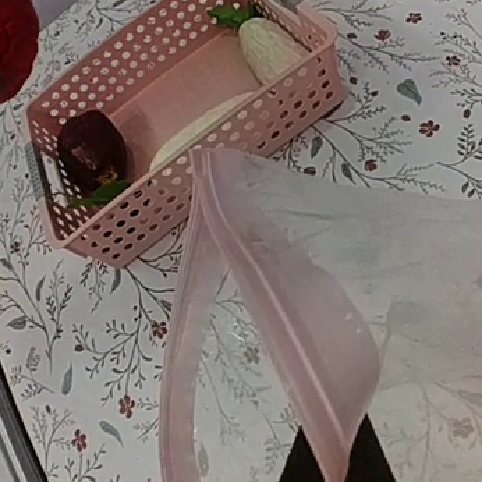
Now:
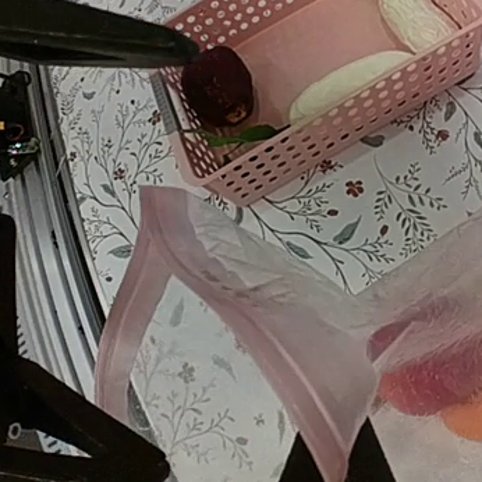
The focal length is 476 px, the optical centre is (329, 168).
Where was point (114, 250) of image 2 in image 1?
[12, 322]
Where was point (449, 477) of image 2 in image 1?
out of view
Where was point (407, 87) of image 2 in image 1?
[261, 125]
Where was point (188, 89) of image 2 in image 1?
[62, 156]
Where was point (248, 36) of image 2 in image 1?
[126, 100]
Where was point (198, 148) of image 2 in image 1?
[70, 212]
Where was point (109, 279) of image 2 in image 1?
[8, 351]
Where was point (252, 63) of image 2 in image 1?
[124, 124]
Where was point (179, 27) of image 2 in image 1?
[54, 96]
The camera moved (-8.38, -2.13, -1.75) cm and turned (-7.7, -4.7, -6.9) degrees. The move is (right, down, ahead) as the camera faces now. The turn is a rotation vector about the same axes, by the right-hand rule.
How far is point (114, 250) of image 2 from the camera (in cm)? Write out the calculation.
Same point in image 1: (12, 322)
Lens distortion: too large to triangulate
Depth by eye ≈ 46.1 cm
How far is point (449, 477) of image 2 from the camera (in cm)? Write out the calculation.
Same point in image 1: out of view, so can't triangulate
Depth by eye ≈ 27.3 cm
